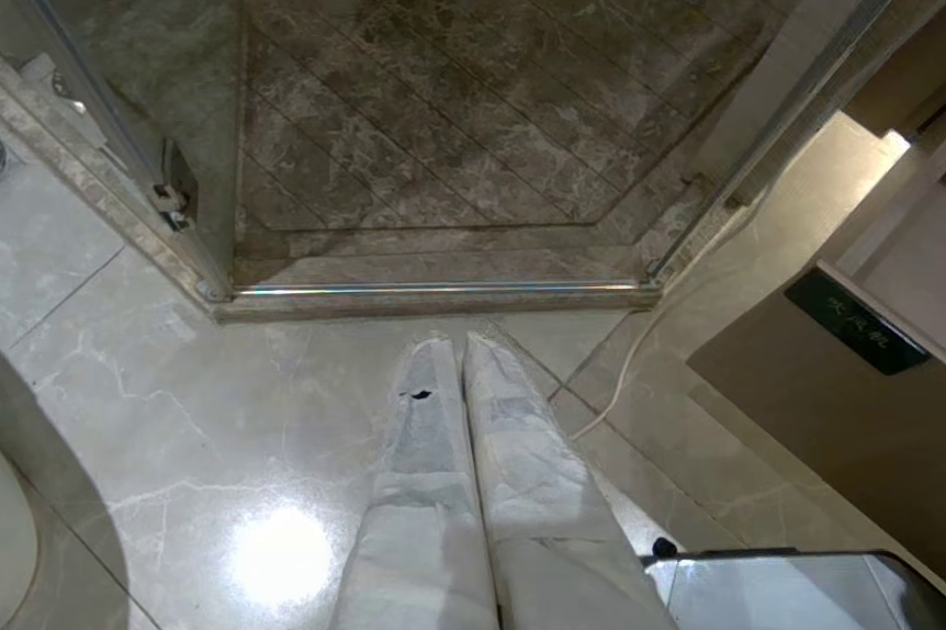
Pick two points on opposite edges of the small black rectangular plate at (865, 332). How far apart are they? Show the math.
Physical span ≈ 9.6 cm
Opposite edges: (797, 280), (910, 367)
Span in pixels = √((910 - 797)² + (367 - 280)²) = 143 px
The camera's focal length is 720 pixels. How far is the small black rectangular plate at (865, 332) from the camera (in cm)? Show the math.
Depth = focal length · physical span / span in pixels = 720 · 9.6 / 143 = 48.3 cm
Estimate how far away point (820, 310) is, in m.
0.527
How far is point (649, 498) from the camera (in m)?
0.909
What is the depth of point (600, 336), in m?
0.963
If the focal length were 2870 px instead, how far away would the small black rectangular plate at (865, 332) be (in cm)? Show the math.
Depth = focal length · physical span / span in pixels = 2870 · 9.6 / 143 = 192.7 cm
